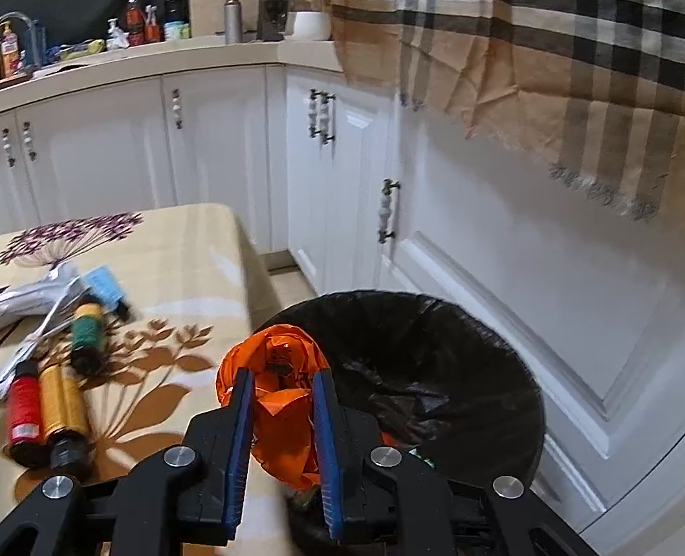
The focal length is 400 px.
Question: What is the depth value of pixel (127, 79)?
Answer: That's 85.6 cm.

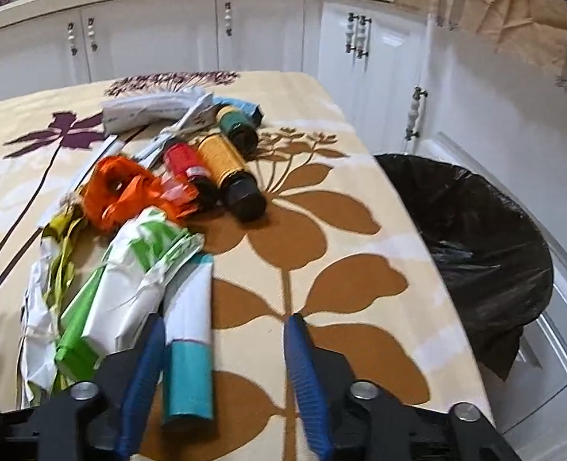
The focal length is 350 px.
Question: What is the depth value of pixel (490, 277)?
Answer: That's 36.4 cm.

